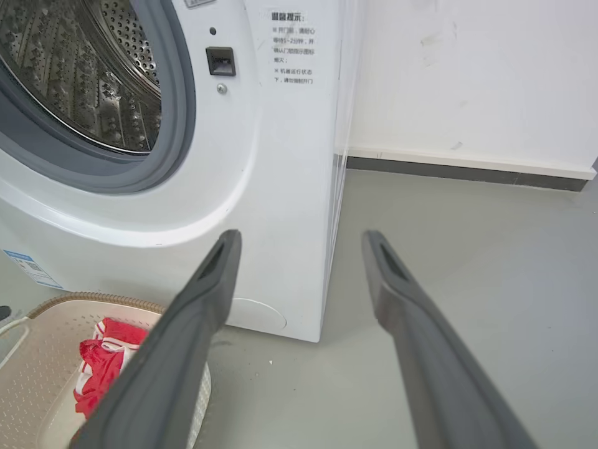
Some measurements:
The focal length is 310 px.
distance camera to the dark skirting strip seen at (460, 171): 903 mm
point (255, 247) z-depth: 389 mm
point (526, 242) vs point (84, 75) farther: point (526, 242)
